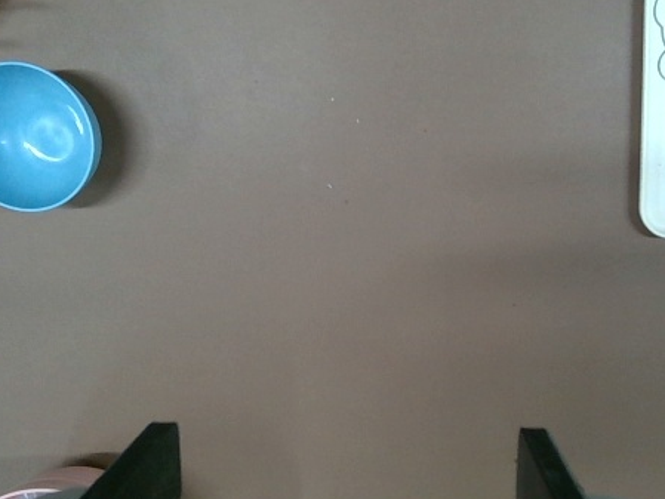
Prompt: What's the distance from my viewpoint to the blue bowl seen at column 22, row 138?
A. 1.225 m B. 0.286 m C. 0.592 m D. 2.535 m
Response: C. 0.592 m

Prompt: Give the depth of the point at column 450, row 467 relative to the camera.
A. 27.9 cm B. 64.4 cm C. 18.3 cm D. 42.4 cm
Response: B. 64.4 cm

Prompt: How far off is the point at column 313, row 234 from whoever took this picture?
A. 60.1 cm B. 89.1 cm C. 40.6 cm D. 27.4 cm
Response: A. 60.1 cm

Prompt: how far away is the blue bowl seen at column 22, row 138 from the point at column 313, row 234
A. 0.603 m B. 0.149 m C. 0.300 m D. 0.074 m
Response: C. 0.300 m

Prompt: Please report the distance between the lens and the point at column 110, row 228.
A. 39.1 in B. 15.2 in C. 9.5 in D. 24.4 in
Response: D. 24.4 in

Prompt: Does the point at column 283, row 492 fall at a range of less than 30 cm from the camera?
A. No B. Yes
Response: A. No

